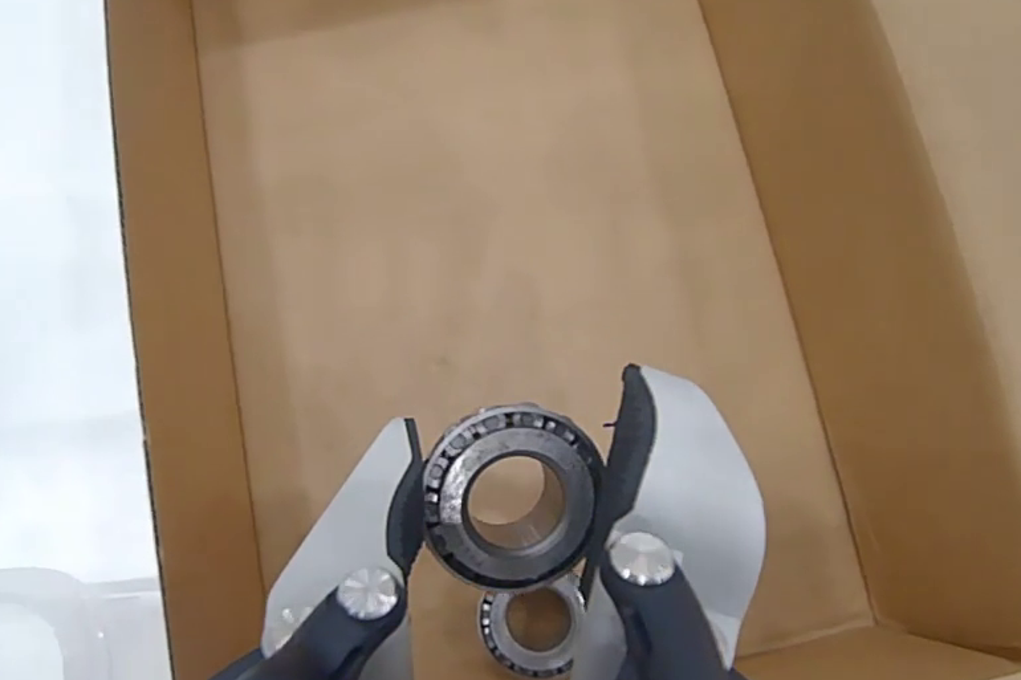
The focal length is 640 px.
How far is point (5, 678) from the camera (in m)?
0.215
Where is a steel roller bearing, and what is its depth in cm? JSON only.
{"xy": [519, 552], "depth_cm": 12.9}
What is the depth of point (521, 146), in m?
0.231
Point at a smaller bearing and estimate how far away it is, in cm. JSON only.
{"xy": [519, 654], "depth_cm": 19.3}
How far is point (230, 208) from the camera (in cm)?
23.3
